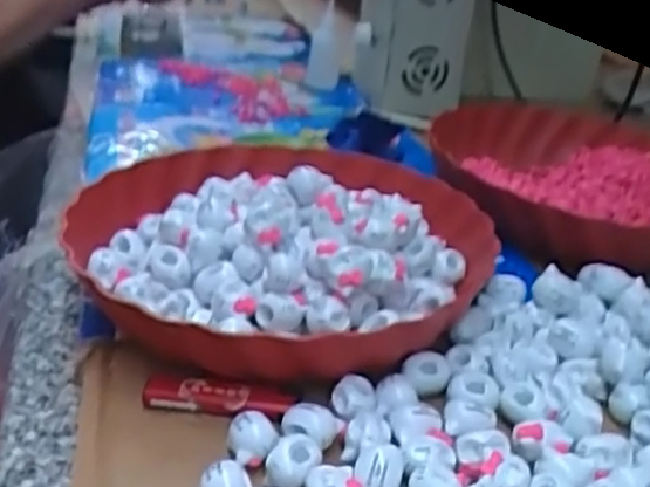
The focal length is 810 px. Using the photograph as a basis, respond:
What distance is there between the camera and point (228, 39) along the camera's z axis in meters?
1.03

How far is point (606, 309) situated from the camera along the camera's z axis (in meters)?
0.47

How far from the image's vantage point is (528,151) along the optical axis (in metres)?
0.70

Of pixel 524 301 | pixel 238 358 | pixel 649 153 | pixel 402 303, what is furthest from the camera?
pixel 649 153

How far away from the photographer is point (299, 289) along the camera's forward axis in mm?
408

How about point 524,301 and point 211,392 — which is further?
point 524,301

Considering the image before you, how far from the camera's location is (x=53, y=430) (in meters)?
0.38

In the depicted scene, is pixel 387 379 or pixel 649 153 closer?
pixel 387 379

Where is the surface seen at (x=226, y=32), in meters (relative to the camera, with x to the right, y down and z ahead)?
(-0.129, -0.278, 1.068)

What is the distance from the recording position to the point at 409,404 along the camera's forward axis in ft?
1.24

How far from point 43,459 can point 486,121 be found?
460 mm

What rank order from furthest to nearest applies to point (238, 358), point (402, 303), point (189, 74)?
point (189, 74) → point (402, 303) → point (238, 358)

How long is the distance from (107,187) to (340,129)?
0.28m

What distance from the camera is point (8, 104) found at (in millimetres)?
1140

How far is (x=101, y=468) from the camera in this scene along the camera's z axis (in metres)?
0.36

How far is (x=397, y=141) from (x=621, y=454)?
0.41 m

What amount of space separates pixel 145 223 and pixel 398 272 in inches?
6.88

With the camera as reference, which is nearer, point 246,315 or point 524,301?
point 246,315

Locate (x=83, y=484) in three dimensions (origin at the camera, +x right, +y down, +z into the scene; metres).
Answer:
(-0.104, 0.104, 0.352)

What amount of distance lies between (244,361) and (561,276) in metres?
0.19

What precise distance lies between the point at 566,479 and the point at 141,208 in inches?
11.90

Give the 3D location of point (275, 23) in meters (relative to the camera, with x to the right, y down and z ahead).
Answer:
(-0.064, -0.286, 1.054)

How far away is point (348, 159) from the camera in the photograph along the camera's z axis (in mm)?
523
